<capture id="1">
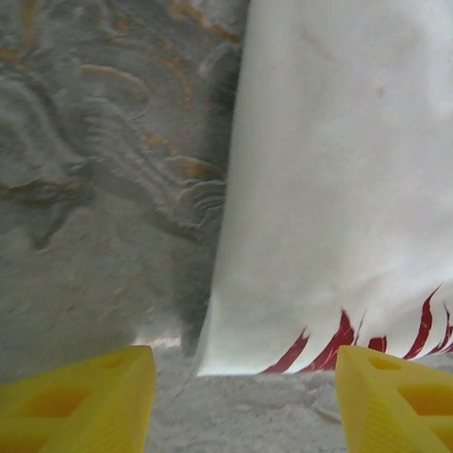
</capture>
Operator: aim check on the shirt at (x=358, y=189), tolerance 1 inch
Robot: No.
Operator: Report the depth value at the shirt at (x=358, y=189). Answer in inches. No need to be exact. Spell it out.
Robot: Four inches.
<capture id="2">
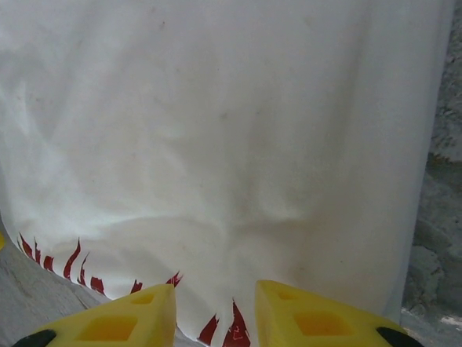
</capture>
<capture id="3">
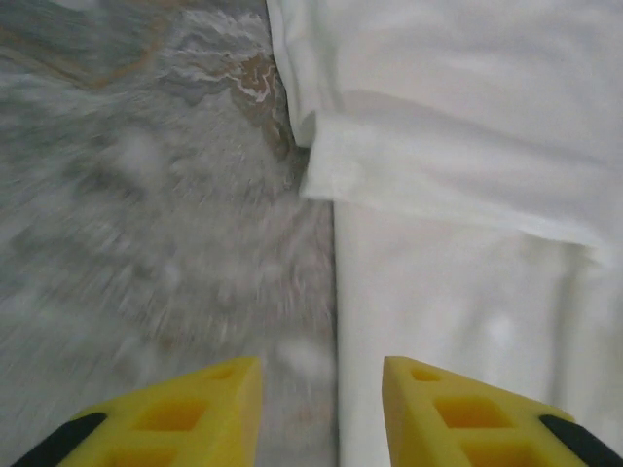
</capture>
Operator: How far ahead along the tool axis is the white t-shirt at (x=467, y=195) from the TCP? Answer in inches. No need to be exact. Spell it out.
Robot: Five inches.
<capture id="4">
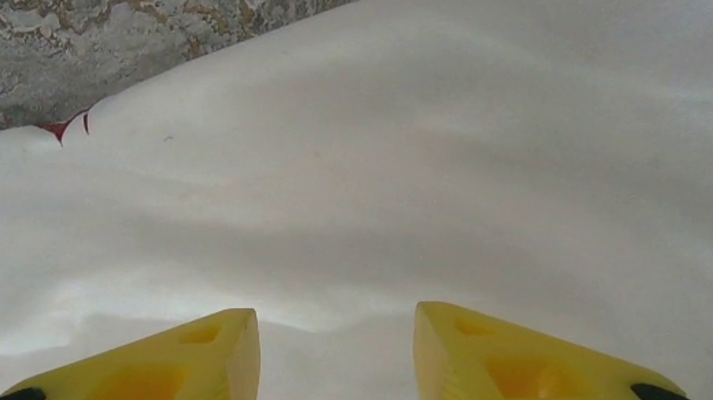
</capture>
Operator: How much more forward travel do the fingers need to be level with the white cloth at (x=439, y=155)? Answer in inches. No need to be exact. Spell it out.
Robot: Two inches.
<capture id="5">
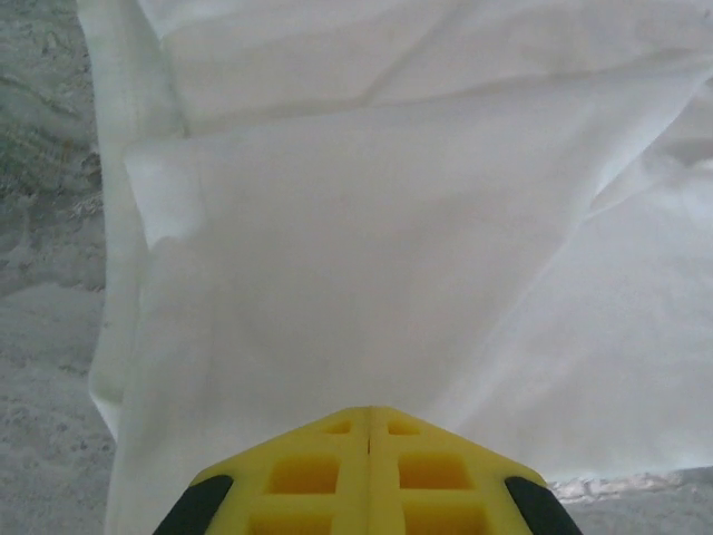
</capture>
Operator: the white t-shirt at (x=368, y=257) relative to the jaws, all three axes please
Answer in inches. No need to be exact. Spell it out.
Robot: Zero inches right, zero inches up, three inches forward.
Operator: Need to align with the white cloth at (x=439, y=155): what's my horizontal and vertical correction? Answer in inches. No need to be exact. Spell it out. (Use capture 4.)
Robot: One inch right, zero inches up.
